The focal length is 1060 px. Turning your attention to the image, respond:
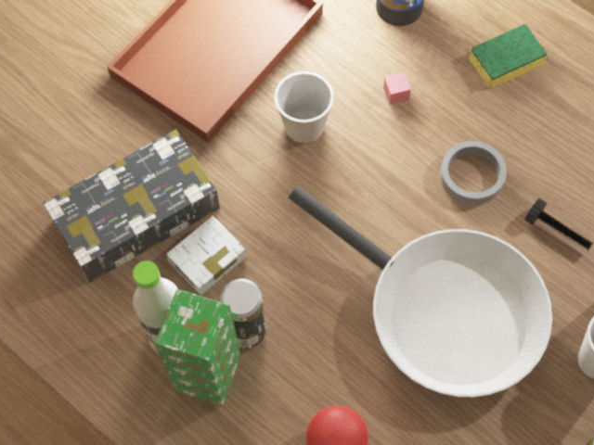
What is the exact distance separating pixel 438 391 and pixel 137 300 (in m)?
0.408

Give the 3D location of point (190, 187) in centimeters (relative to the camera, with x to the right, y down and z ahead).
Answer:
(-15.0, -4.9, 149.5)

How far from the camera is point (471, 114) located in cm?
161.0

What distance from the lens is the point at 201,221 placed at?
5.062 ft

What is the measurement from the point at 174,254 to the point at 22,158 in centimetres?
29.6

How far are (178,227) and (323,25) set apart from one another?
41.6cm

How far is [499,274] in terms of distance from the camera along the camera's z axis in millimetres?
1496

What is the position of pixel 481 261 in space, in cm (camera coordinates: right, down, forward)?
(26.1, 5.6, 150.2)

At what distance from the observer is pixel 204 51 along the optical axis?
166.3cm

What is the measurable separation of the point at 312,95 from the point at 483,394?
51.0 cm

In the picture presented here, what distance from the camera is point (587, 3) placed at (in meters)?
2.745

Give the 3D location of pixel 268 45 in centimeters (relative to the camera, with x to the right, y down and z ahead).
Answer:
(-4.4, -27.8, 166.5)

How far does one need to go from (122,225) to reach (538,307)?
0.584 m

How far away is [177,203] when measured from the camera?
148.5 centimetres

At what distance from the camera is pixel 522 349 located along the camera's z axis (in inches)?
56.95

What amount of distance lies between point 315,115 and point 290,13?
0.632 feet

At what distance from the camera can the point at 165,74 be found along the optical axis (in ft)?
5.399

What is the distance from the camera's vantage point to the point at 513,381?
54.67 inches
